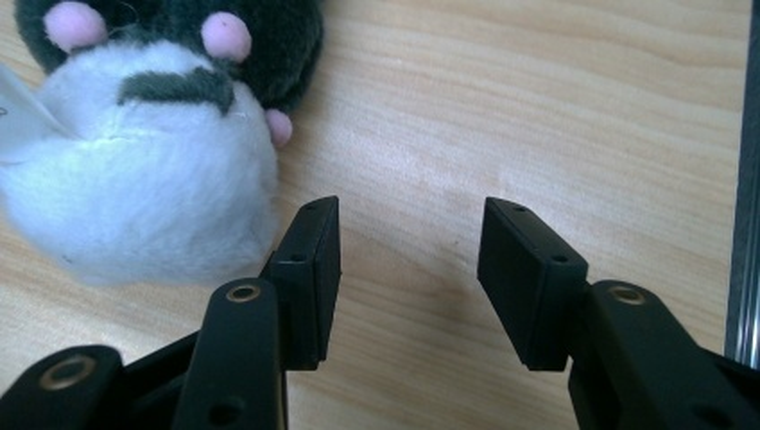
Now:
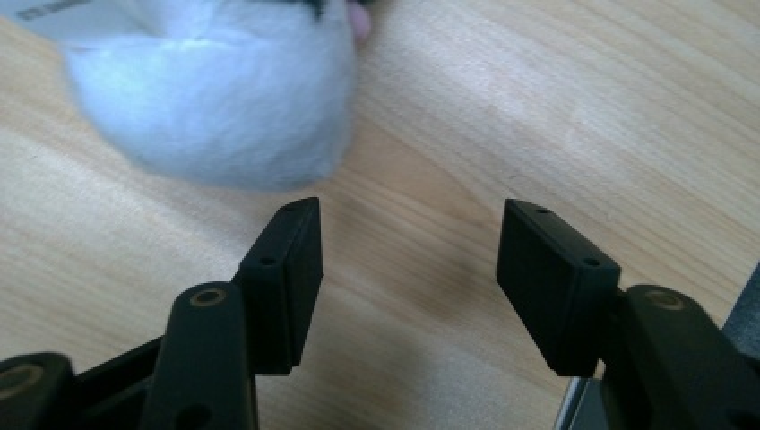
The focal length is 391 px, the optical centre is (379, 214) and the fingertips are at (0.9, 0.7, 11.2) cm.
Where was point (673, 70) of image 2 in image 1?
[577, 129]
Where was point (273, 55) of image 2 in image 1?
[179, 144]
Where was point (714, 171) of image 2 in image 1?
[648, 207]
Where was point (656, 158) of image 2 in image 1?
[589, 204]
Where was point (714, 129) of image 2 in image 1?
[633, 171]
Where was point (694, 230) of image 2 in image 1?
[651, 266]
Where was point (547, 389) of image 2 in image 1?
out of view
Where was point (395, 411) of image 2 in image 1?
out of view
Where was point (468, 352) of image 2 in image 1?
out of view
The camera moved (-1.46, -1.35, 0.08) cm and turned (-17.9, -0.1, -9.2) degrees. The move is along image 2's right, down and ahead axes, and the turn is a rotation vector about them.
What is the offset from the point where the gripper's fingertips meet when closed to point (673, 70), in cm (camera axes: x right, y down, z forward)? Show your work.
In image 1: (577, 129)
Lens distortion: small
Without the rotation = (577, 129) rotated by (17.9, 0.1, 9.2) degrees = (623, 26)
Disparity in x = 623 − 673 = -50 px
Pixels from centre = 623 − 379 = 244 px
Depth = (focal length × move right − pixels from centre × move ahead) ÷ disparity = (391 × (-1.46) − 244 × 0.08) ÷ (-50) = (-570.86 − 19.52) ÷ (-50) = -590.38 ÷ (-50) = 11.8 cm
Right of the camera = (x − centre x) × depth ÷ focal length = (673 − 379) × 11.8 ÷ 391 = 8.9 cm
Down from the camera = (y − centre y) × depth ÷ focal length = (70 − 214) × 11.8 ÷ 391 = -4.3 cm
Offset = (right, down, depth) − fingertips = (8.9, -4.3, 11.8) − (0.9, 0.7, 11.2) = (8.0, -5.0, 0.6) cm
If I closed now, would that point be between the fingertips? no
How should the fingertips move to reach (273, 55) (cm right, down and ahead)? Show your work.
In image 1: (179, 144)
Lens distortion: small
Without the rotation = (179, 144) rotated by (17.9, 0.1, 9.2) degrees = (180, -31)
Disparity in x = 180 − 273 = -93 px
Pixels from centre = 180 − 379 = -199 px
Depth = (focal length × move right − pixels from centre × move ahead) ÷ disparity = (391 × (-1.46) − (-199) × 0.08) ÷ (-93) = (-570.86 − (-15.92)) ÷ (-93) = -554.94 ÷ (-93) = 6.0 cm
Right of the camera = (x − centre x) × depth ÷ focal length = (273 − 379) × 6.0 ÷ 391 = -1.6 cm
Down from the camera = (y − centre y) × depth ÷ focal length = (55 − 214) × 6.0 ÷ 391 = -2.4 cm
Offset = (right, down, depth) − fingertips = (-1.6, -2.4, 6.0) − (0.9, 0.7, 11.2) = (-2.5, -3.1, -5.2) cm
If I closed now, would that point be between the fingertips? no
